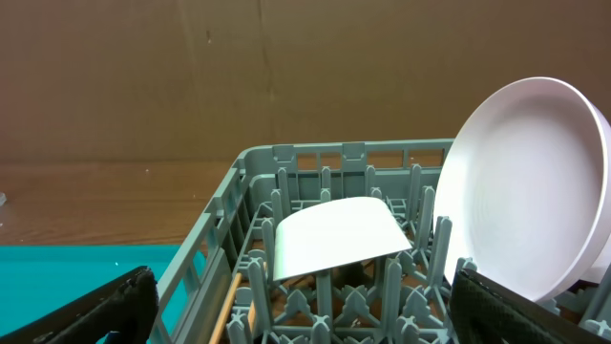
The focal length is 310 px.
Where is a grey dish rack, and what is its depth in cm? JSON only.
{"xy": [230, 233], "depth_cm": 33.5}
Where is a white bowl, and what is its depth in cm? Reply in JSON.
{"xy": [522, 200], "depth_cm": 25.4}
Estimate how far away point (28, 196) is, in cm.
57.7
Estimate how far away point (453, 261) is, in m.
0.30
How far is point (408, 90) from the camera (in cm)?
56.8
